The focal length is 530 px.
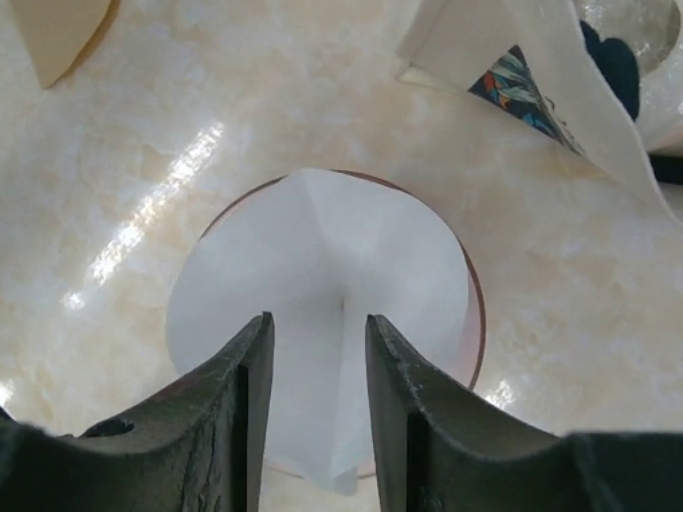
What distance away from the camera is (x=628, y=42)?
0.848ft

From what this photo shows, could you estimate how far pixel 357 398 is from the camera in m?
0.183

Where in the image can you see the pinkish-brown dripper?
[479,316]

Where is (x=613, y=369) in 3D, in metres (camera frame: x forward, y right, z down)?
(0.386, 0.199, 0.083)

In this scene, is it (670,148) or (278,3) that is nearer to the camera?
(670,148)

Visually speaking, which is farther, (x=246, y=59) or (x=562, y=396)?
(x=246, y=59)

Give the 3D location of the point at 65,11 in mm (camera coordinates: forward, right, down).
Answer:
(428, -230, -204)

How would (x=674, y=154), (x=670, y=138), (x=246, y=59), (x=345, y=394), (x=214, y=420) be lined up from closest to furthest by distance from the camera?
(x=214, y=420)
(x=345, y=394)
(x=670, y=138)
(x=674, y=154)
(x=246, y=59)

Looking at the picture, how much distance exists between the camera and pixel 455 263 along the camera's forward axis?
0.592 feet

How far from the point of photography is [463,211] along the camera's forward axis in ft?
1.304

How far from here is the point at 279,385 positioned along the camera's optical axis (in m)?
0.188

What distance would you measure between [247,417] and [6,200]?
1.452ft

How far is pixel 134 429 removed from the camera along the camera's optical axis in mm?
71

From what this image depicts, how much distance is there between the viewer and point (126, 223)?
1.399ft

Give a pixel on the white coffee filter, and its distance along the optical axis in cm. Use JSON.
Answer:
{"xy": [387, 264], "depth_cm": 18.1}

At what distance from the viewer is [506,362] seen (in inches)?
15.51

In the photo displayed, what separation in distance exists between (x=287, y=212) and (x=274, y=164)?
0.237 meters

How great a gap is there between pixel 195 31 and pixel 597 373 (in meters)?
0.408

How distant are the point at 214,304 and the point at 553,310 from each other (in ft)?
0.942
